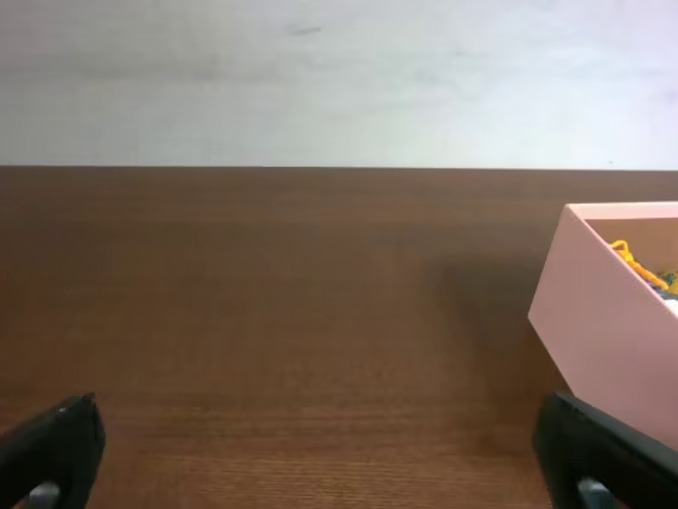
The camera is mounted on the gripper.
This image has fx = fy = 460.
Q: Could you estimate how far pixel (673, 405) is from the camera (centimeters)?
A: I'd estimate 23.2 cm.
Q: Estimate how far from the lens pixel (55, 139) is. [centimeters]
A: The camera is 59.6 cm from pixel (55, 139).
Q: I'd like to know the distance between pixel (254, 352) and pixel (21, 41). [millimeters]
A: It's about 495 mm.
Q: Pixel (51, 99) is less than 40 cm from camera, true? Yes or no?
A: no
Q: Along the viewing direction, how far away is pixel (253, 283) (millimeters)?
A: Approximately 404 mm.
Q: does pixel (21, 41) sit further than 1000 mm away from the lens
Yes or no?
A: no
